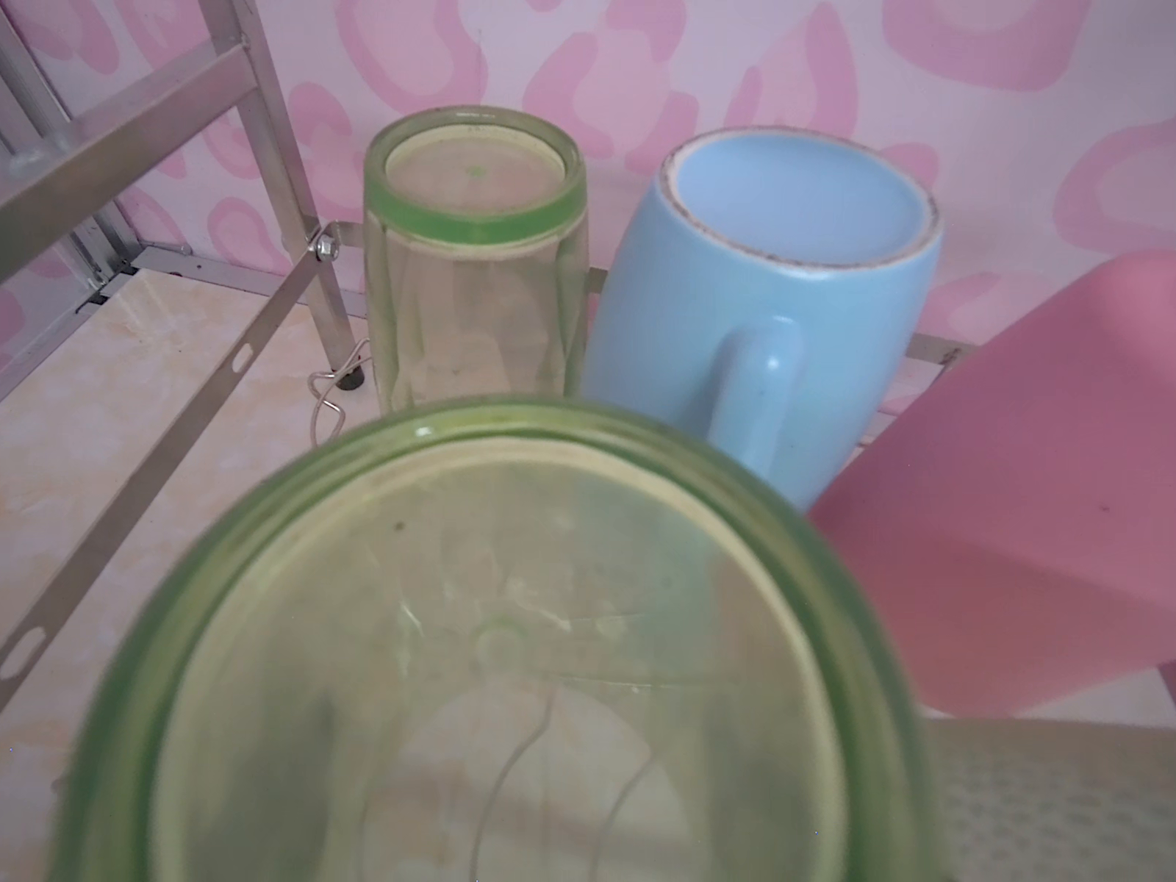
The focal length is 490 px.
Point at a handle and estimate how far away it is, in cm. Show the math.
Position in the image: (761, 353)
Edge pixels: (717, 380), (789, 402)
Apparent size = √((789 − 717)² + (402 − 380)²) = 75 px
Actual size ≈ 1.4 cm
Distance from the camera = focal length × actual size / apparent size = 490 × 1.4 / 75 = 9.1 cm
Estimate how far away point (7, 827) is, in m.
0.163
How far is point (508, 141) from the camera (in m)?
0.142
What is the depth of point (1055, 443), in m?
0.099
